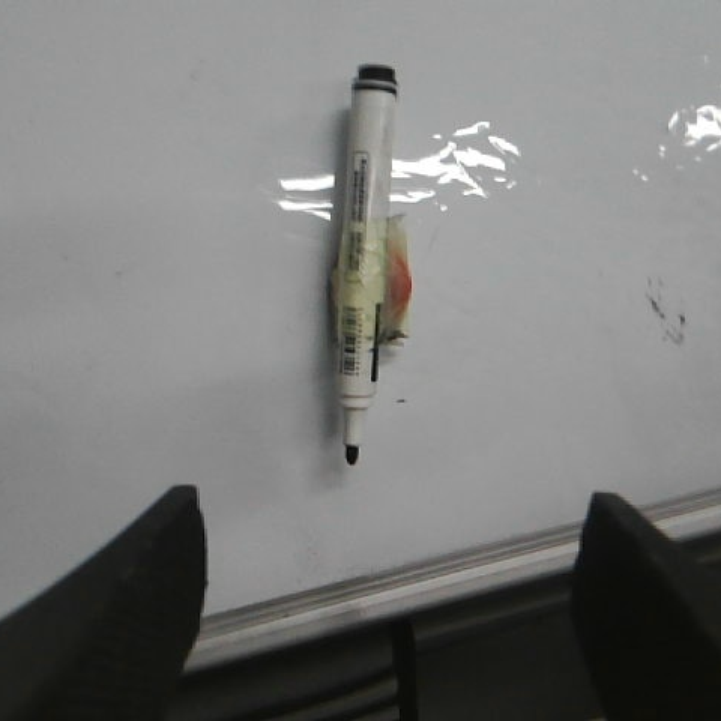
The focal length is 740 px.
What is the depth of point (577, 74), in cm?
28.0
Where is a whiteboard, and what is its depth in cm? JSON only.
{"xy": [634, 184], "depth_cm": 29.3}
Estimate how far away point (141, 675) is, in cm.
8.6
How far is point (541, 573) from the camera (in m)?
0.309
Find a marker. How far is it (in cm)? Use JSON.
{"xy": [359, 271], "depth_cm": 24.7}
